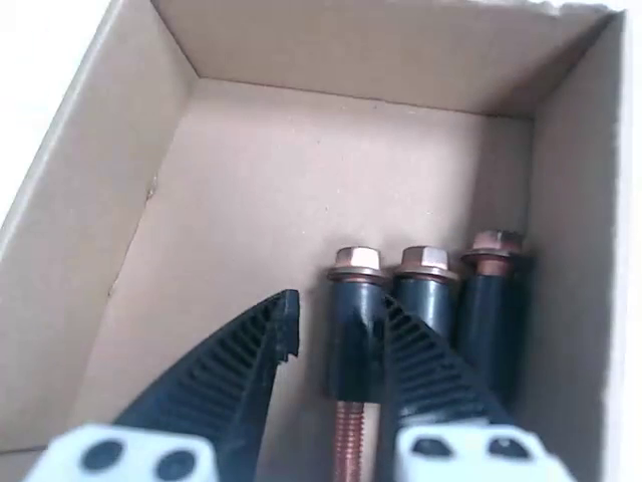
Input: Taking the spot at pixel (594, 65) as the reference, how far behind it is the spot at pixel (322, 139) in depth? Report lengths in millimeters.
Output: 41 mm behind.
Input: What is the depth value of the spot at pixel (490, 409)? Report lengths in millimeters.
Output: The spot at pixel (490, 409) sits about 87 mm away.
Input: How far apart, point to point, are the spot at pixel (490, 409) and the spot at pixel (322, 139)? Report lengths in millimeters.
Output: Approximately 118 mm.
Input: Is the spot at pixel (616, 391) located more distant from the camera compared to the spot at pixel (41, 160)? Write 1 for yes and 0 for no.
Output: 0
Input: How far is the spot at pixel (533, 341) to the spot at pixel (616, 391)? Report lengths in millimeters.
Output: Estimated: 43 mm.
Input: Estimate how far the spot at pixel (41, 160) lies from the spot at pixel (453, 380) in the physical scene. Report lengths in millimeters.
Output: It comes to 125 mm.
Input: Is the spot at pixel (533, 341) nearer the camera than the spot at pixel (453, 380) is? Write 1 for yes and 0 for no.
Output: 0
